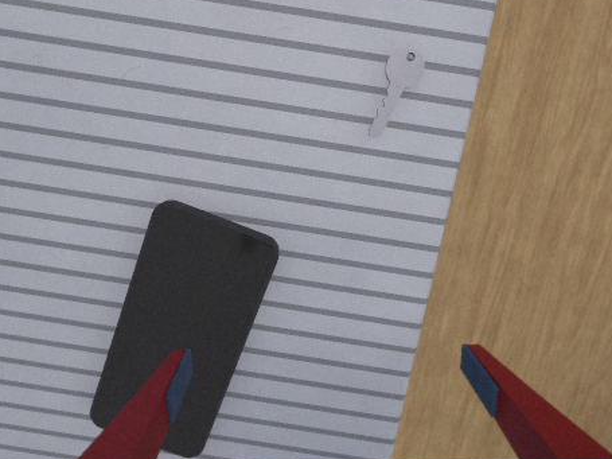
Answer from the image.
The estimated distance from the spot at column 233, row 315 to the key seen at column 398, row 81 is 5.7 inches.
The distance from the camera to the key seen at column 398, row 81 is 8.2 inches.
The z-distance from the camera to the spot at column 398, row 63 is 8.1 inches.
